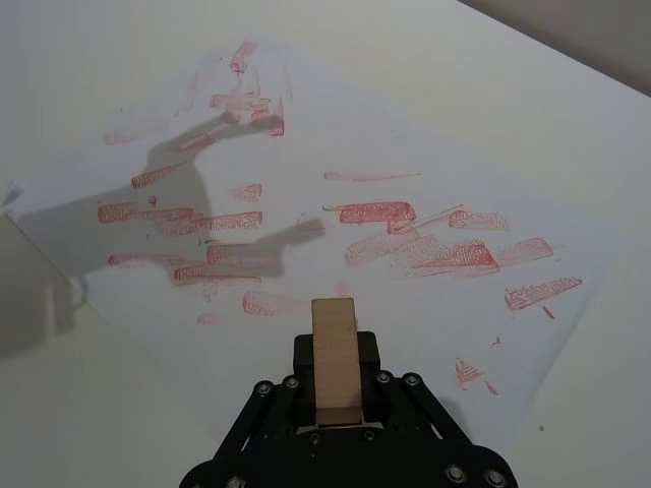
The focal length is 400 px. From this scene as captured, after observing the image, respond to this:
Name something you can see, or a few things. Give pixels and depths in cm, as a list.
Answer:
- stamp (335, 341): 15.7 cm

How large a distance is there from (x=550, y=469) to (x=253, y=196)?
19.4 centimetres

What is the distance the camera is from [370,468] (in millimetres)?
99

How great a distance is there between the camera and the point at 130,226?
0.239m

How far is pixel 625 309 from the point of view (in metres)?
0.184

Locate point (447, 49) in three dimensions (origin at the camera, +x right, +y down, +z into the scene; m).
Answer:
(0.083, -0.134, 0.273)

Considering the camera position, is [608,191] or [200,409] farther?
[608,191]

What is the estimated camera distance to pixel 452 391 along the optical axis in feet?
0.579

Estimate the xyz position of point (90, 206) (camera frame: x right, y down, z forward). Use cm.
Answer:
(-14.8, -2.3, 24.9)

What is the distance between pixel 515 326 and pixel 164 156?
0.226 meters

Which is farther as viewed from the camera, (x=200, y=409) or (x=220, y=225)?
(x=220, y=225)

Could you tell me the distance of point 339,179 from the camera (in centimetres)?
23.3

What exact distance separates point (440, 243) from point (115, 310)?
0.179 metres

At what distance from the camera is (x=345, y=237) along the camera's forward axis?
21.7cm

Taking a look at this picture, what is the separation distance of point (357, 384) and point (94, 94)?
280 millimetres

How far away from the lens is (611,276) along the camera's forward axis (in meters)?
0.192

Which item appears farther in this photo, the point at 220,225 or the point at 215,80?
the point at 215,80

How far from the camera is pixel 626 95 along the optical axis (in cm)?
24.7
